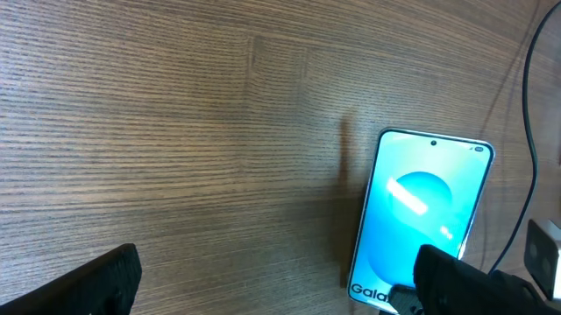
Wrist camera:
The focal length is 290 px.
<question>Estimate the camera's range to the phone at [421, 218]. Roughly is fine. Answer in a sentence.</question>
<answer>The camera is 20 cm from the phone at [421, 218].</answer>
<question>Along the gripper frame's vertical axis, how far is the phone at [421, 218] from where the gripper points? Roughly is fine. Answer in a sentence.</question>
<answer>The up/down offset of the phone at [421, 218] from the tool axis, in the gripper's frame, is 5 cm down.</answer>
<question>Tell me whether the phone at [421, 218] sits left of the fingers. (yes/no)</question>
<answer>no</answer>
